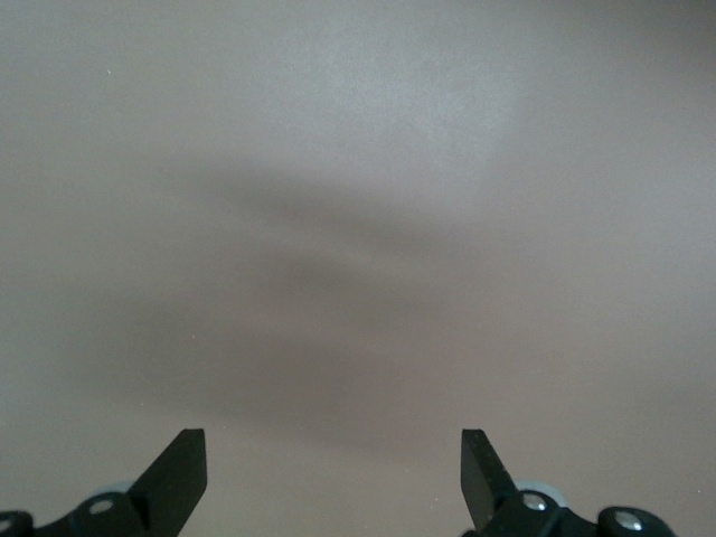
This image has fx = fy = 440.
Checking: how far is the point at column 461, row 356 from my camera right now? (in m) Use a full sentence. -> From the lens, the point at column 461, row 356 is about 0.504 m away.
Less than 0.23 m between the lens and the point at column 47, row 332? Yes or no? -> No.
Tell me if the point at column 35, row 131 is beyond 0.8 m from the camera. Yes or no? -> No.
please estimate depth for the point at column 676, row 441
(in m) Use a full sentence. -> From the viewpoint of this photo, the point at column 676, row 441 is 0.537 m away.
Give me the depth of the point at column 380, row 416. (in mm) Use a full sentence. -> The range from the camera to the point at column 380, row 416 is 528 mm.
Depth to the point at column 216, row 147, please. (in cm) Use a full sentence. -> From the lens, the point at column 216, row 147 is about 43.8 cm away.
